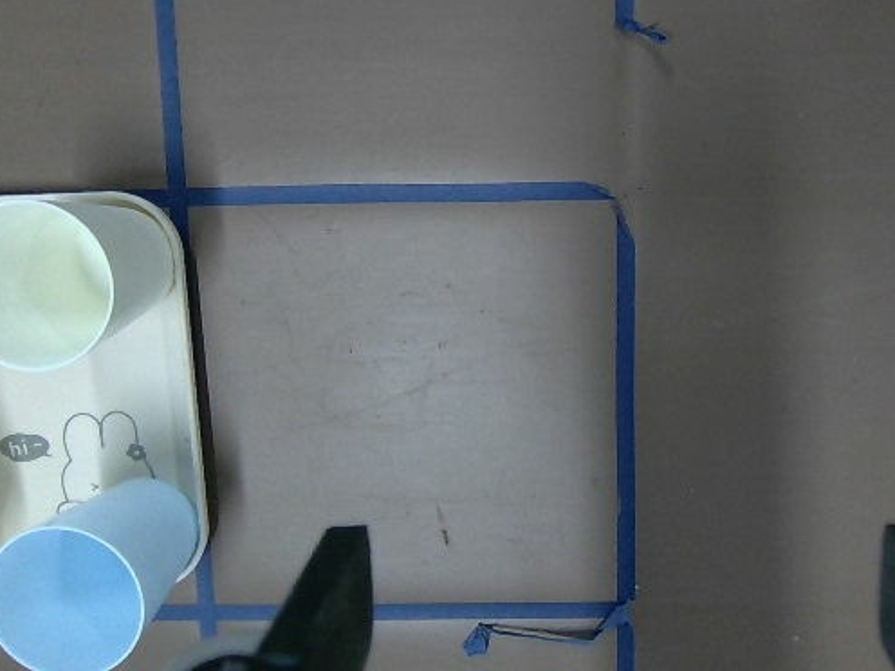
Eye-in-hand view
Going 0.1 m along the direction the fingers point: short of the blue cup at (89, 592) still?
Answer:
yes
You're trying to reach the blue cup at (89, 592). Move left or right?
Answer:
left
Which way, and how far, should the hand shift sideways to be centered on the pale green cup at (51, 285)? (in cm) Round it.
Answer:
left by 30 cm
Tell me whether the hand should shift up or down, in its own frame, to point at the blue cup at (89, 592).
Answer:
down
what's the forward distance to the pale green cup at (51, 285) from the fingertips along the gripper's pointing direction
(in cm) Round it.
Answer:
30 cm
